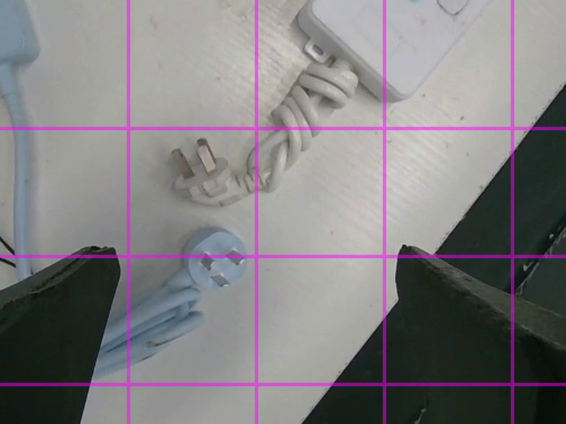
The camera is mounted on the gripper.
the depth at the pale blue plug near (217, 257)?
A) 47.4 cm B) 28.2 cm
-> B
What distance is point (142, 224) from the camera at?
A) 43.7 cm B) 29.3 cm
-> B
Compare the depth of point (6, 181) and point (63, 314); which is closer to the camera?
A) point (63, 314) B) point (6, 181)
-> A
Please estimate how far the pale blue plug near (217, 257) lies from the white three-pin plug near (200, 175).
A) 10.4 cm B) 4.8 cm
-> B
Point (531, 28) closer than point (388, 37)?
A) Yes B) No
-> B
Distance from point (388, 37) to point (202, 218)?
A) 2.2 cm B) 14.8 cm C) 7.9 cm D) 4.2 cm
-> B
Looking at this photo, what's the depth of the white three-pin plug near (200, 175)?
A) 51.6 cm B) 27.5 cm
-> B
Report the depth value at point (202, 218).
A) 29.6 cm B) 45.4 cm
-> A
